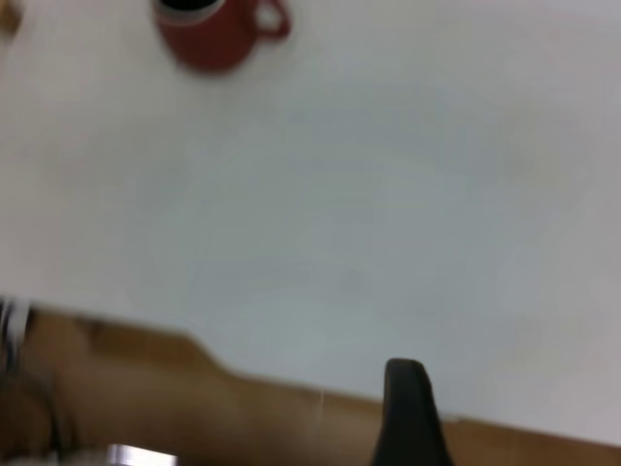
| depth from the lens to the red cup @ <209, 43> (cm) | 51.8 |
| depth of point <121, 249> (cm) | 54.0 |
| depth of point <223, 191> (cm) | 54.7 |
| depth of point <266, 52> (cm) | 57.8 |
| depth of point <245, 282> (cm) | 52.5 |
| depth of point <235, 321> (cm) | 51.7 |
